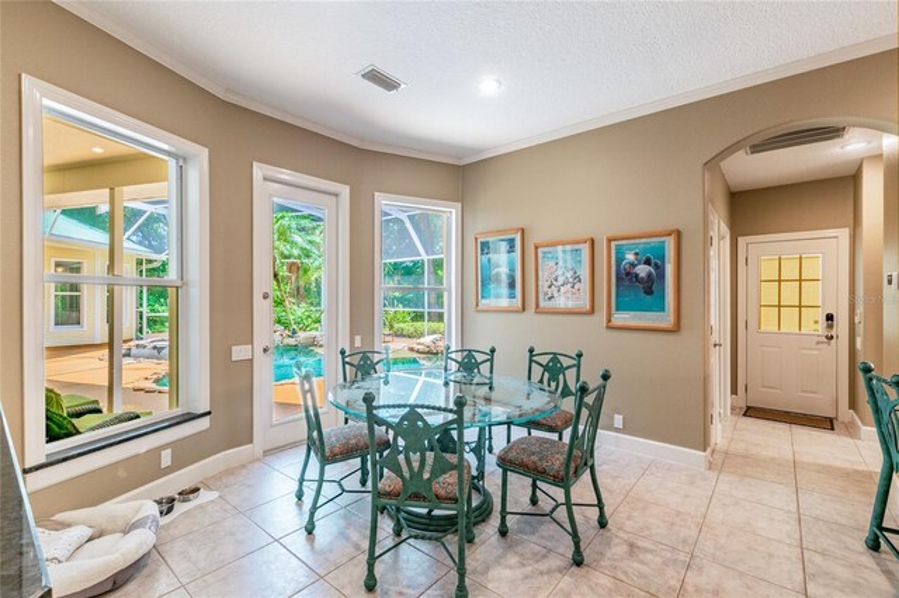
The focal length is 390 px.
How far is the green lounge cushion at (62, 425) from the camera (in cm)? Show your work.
Opposite edges: (45, 433), (80, 433)
True size ≈ 19.4 cm
Size in the image = 80 − 45 = 35 px
Depth = focal length × true size ÷ size in the image = 390 × 19.4 ÷ 35 = 216.2 cm
